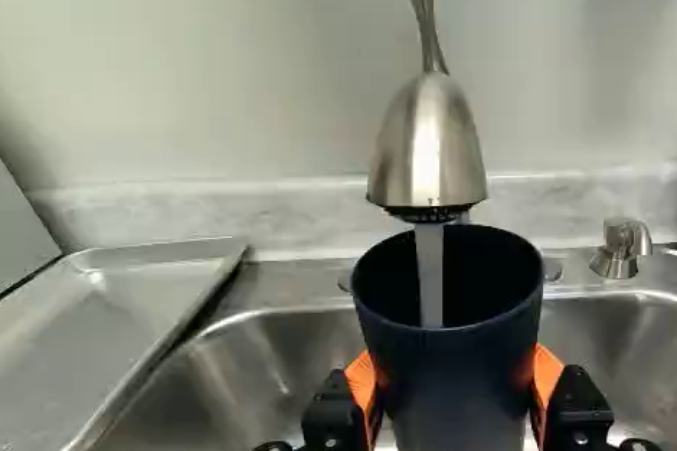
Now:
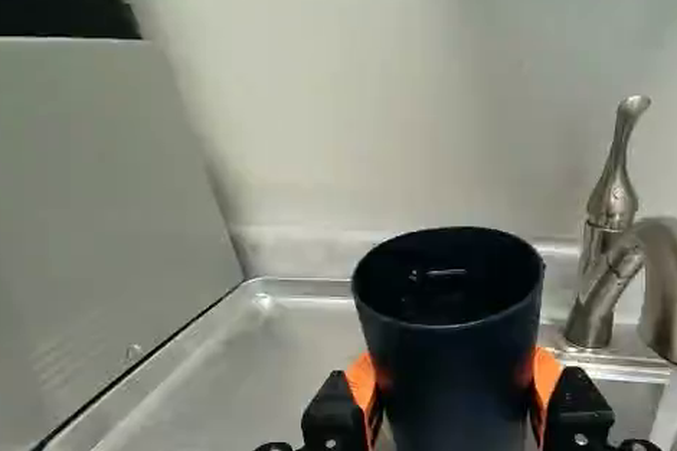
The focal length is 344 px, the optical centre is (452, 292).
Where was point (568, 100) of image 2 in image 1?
[393, 1]
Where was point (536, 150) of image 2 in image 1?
[372, 65]
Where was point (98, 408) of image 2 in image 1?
out of view
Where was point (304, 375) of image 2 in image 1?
[129, 348]
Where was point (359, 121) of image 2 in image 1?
[158, 43]
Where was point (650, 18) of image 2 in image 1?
out of view
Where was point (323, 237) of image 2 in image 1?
[151, 193]
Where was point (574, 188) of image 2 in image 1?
hidden
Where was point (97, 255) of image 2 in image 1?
out of view
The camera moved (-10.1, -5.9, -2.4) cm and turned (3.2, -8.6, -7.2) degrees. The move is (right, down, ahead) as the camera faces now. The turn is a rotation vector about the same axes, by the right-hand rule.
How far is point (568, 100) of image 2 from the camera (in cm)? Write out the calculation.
In image 1: (393, 1)
Lens distortion: small
With the camera's turn undone = (393, 1) rotated by (-3.2, 8.6, 7.2) degrees = (480, 33)
Shift in x = 480 - 568 = -88 px
Pixels from centre = 480 - 452 = 28 px
Depth = (focal length * move right - pixels from centre * move ahead) / shift = (344 * (-10.1) - 28 * (-2.4)) / (-88) = (-3474.4 - (-67.2)) / (-88) = -3407.2 / (-88) = 38.7 cm
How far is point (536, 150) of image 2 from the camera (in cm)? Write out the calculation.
In image 1: (372, 65)
Lens distortion: small
With the camera's turn undone = (372, 65) rotated by (-3.2, 8.6, 7.2) degrees = (453, 91)
Shift in x = 453 - 536 = -83 px
Pixels from centre = 453 - 452 = 1 px
Depth = (focal length * move right - pixels from centre * move ahead) / shift = (344 * (-10.1) - 1 * (-2.4)) / (-83) = (-3474.4 - (-2.4)) / (-83) = -3472 / (-83) = 41.8 cm
